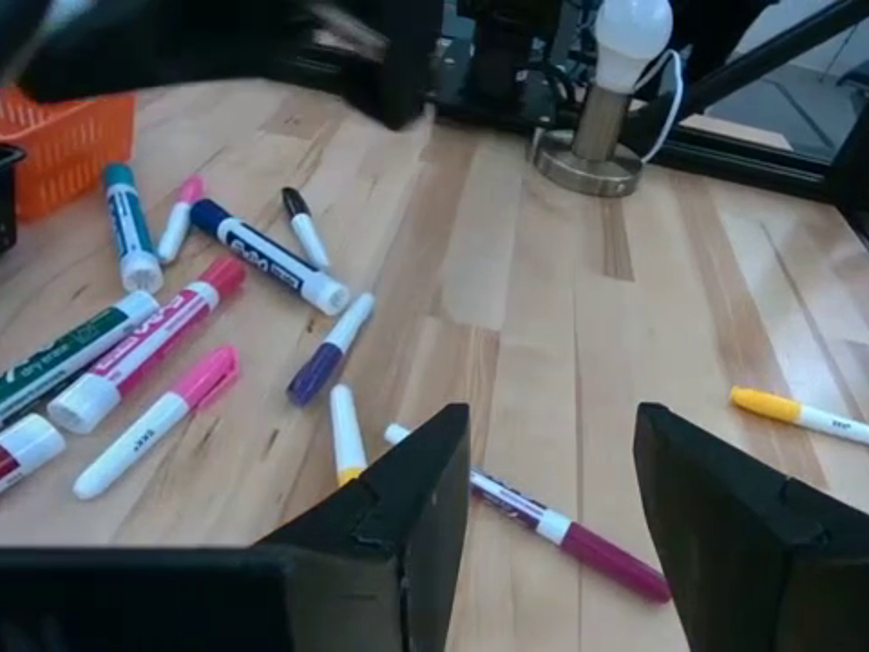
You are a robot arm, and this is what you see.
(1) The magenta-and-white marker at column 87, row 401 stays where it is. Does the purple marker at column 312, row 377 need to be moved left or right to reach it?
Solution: left
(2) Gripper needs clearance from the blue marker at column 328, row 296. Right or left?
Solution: right
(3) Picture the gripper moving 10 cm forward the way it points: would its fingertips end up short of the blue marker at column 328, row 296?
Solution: yes
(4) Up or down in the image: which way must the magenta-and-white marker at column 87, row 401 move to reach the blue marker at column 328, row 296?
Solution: up
